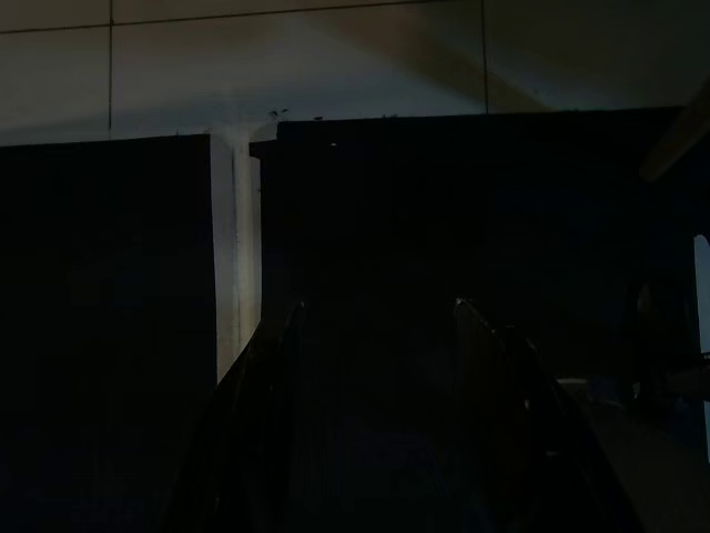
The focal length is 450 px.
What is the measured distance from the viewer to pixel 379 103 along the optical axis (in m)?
0.66

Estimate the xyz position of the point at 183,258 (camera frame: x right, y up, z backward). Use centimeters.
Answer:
(-25.4, 1.3, -65.6)

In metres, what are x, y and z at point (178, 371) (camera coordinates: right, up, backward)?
(-0.258, -0.149, -0.645)

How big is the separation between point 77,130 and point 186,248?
25.3 cm

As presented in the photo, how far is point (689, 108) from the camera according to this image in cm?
49.0

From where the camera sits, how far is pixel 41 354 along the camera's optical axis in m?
0.66

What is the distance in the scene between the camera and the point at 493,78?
2.161 ft

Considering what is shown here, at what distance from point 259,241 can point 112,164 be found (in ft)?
0.83

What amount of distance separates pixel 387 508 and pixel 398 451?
0.260ft

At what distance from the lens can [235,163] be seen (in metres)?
0.66

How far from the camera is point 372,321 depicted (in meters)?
0.64

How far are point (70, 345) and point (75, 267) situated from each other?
115 millimetres

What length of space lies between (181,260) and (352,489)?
1.328 feet

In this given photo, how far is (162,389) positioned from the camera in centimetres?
64.4

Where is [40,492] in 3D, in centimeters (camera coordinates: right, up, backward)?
(-45.4, -32.2, -64.5)

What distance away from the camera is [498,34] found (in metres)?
0.66

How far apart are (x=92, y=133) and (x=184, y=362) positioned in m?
0.37

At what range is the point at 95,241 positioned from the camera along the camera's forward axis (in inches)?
26.10
